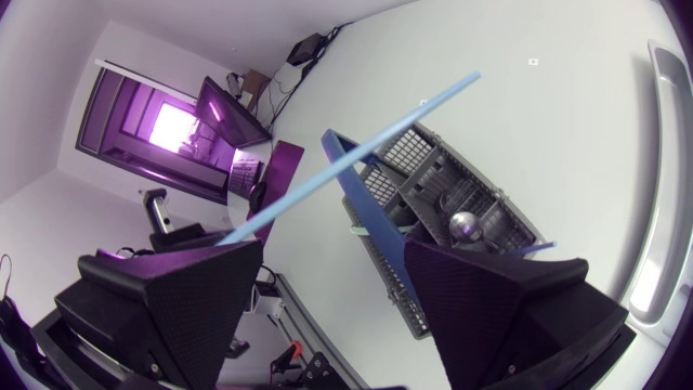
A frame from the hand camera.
The spot at pixel 474,230 and the spot at pixel 455,296: which of them is farther from the lens?
spot at pixel 474,230
Seen from the camera, which is farther off, the blue handle seen at 363,190 or the cutlery basket seen at 455,185?
cutlery basket
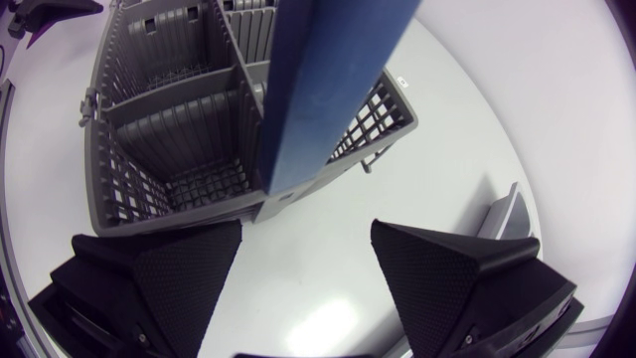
The spot at pixel 260,270 and the spot at pixel 428,170: which of them is farther from the lens?
spot at pixel 428,170
Seen from the camera, which is farther off, the spot at pixel 242,308 or the spot at pixel 483,112?
spot at pixel 483,112
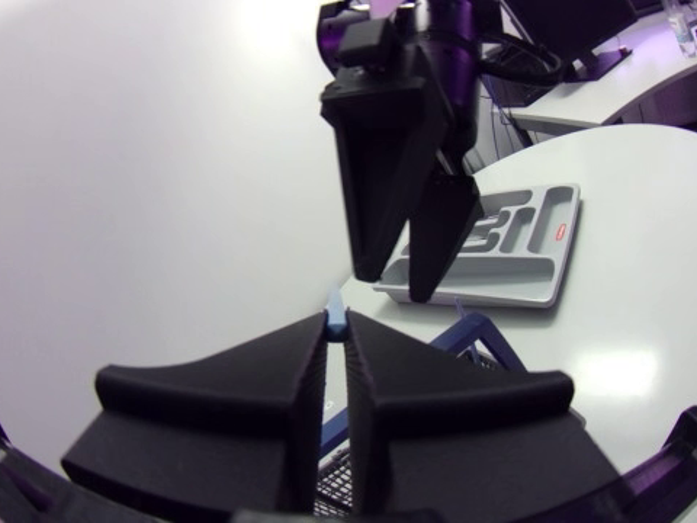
The spot at pixel 331,382 and the spot at pixel 340,128: which of them is farther from the lens?
spot at pixel 331,382
Seen from the camera, which is farther off, the spot at pixel 437,207 or the spot at pixel 230,42?
spot at pixel 230,42
